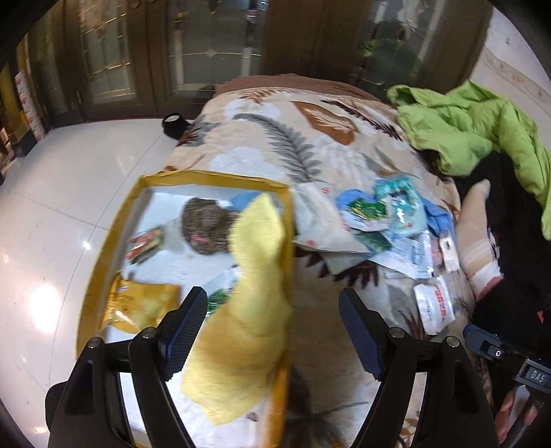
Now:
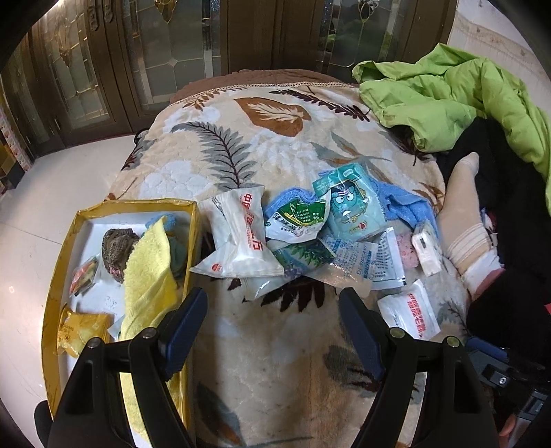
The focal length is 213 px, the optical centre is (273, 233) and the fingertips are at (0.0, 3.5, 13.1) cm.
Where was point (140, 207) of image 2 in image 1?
[226, 181]
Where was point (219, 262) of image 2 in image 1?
[313, 239]
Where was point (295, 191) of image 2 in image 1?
[357, 192]
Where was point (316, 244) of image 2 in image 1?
[379, 235]
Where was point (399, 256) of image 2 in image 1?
[430, 254]
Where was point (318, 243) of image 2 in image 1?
[379, 234]
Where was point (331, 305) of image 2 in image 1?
[383, 287]
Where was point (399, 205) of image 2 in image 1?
[430, 215]
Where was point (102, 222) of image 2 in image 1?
[169, 191]
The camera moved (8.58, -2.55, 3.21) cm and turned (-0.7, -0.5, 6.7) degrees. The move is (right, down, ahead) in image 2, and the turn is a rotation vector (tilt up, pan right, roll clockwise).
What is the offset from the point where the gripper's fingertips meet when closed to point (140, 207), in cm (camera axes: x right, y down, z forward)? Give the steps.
Match in image 1: (226, 181)
Lens distortion: too large to triangulate
Depth by eye ≈ 19.1 cm
Right of the camera ≈ -14.0 cm
Down from the camera ≈ -2.7 cm
From the fingertips = (right, down, depth) - fingertips = (-14.0, -2.7, 19.1) - (0.0, 3.5, 13.1) = (-14.0, -6.2, 6.0) cm
Between the fingers? no
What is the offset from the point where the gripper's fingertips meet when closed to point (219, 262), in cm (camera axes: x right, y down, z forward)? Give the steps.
Match in image 1: (313, 239)
Lens distortion: small
Corrected for the turn = (313, 239) rotated by (0.7, 0.5, -6.7) degrees = (315, 232)
Parallax in x = 315 - 219 = 96 px
Pixels from centre = 315 - 273 = 42 px
Depth = (focal length · move right - pixels from centre · move ahead) / parallax = (213 · 8.58 - 42 · 3.21) / 96 = (1827.54 - 134.82) / 96 = 1692.72 / 96 = 17.6 cm
Right of the camera ≈ -4.7 cm
Down from the camera ≈ 2.5 cm
From the fingertips = (right, down, depth) - fingertips = (-4.7, 2.5, 17.6) - (0.0, 3.5, 13.1) = (-4.7, -1.0, 4.5) cm
Between the fingers? no
